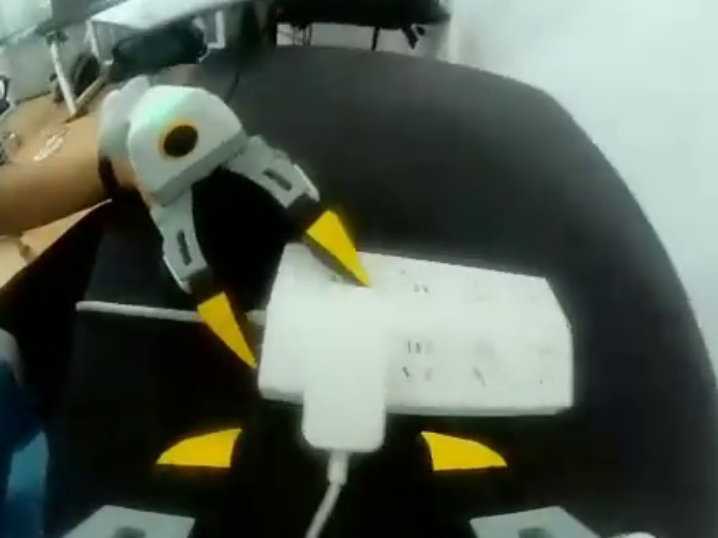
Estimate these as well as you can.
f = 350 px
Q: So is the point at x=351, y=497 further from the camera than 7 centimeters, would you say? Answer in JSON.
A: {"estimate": true}
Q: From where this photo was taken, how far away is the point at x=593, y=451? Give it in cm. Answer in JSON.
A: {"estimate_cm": 19.5}
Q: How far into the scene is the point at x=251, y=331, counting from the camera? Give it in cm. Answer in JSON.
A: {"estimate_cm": 20.1}
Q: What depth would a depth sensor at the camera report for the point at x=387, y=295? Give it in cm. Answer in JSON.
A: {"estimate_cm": 20.8}
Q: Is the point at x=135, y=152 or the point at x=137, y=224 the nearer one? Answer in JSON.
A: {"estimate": "point at x=135, y=152"}
